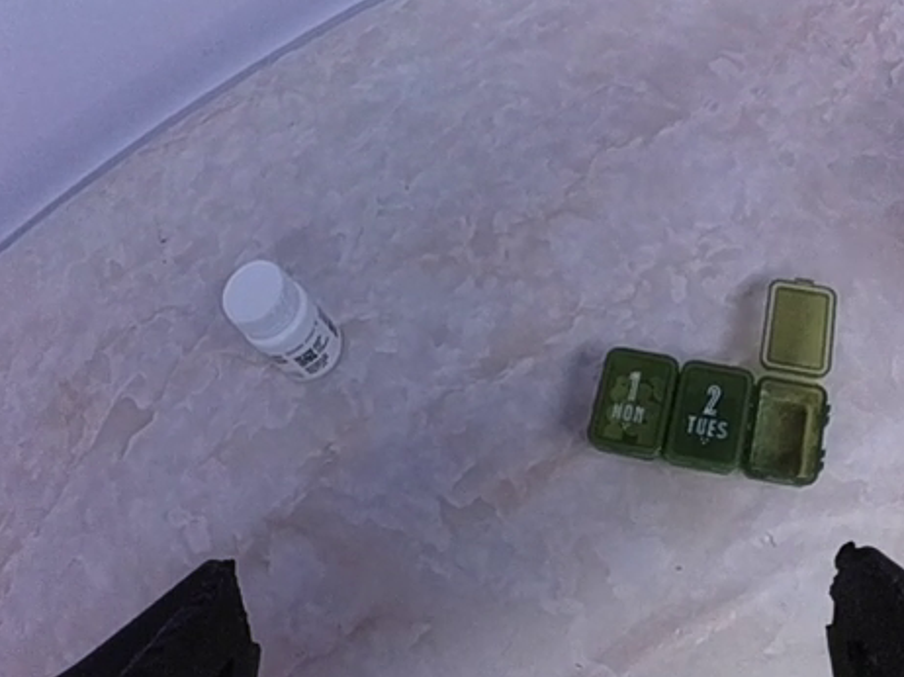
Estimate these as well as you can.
Prompt: Would the hand remain short of the white bottle near (269, 306) following a 110 millimeters forward move along its axis?
Response: Yes.

Prompt: Measure the sideways offset of the white bottle near (269, 306) from the jaws.
Response: 103 millimeters left.

